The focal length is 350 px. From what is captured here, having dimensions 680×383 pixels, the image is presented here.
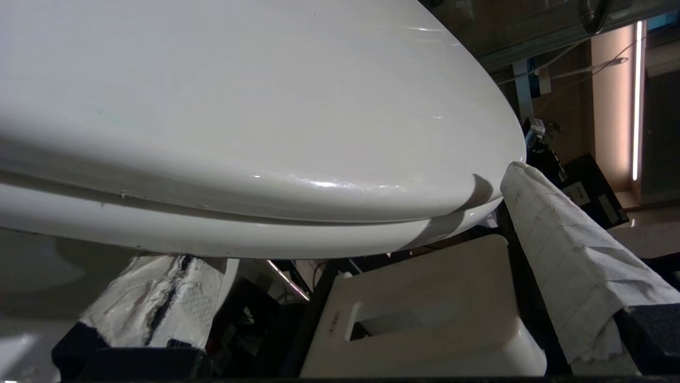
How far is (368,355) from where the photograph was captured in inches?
13.67

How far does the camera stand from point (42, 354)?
261 mm

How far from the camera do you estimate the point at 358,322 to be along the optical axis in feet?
1.35

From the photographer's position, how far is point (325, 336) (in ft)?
1.34

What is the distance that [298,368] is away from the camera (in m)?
0.40

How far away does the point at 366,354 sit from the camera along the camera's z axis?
35.1 cm
